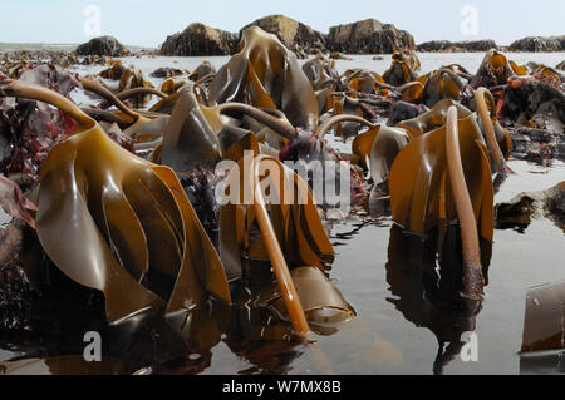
Straight-line distance, the brown kelp frond at (274, 225) to the curled kelp blade at (119, 218): 0.4 m.
The curled kelp blade at (119, 218) is at a depth of 1.8 m.
